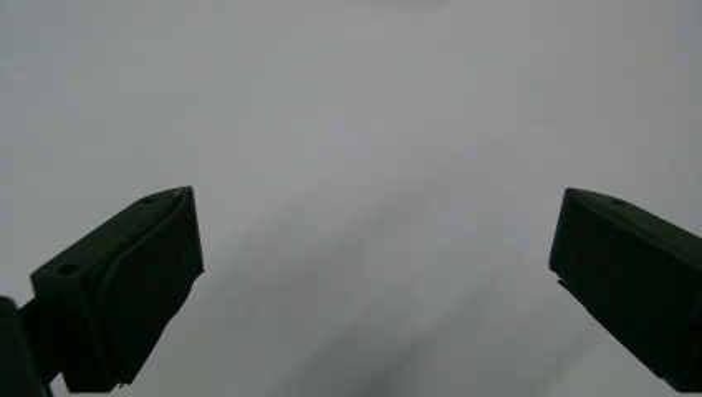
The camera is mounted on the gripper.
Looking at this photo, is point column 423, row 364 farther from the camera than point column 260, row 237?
no
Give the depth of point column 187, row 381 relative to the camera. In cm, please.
13.1
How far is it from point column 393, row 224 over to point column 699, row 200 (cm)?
14.1
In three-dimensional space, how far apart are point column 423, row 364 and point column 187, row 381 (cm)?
8.7
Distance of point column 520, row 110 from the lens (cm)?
19.6
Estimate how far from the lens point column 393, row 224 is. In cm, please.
16.2
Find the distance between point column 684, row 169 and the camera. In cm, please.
17.3
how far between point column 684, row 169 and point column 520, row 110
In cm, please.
8.0
